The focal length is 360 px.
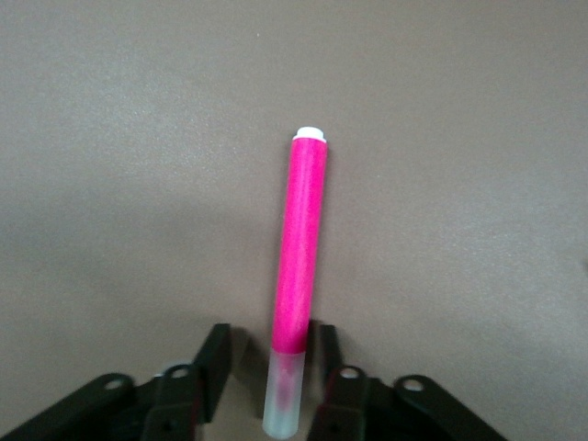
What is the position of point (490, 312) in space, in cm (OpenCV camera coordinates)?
(8.5, 3.9, 15.5)

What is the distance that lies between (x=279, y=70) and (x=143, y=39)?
0.232 ft

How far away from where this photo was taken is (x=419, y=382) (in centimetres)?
10.9

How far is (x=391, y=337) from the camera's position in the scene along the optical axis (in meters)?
0.158

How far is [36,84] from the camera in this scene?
178 mm

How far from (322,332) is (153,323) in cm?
7.9

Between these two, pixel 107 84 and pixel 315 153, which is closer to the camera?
pixel 315 153

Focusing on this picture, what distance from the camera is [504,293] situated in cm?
15.5

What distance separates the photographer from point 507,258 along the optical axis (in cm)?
15.6

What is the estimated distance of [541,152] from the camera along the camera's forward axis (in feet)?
0.518

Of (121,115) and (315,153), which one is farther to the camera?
(121,115)

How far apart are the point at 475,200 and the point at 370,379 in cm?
9.4

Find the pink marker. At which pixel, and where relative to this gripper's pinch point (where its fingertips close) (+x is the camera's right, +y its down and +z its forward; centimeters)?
(298,258), offset (1.1, -4.8, -1.2)

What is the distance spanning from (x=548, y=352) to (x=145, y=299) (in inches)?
7.15

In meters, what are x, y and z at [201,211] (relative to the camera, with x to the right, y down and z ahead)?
(-0.045, -0.006, 0.168)

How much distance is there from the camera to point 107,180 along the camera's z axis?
6.79 inches

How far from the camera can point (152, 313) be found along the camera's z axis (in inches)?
6.57
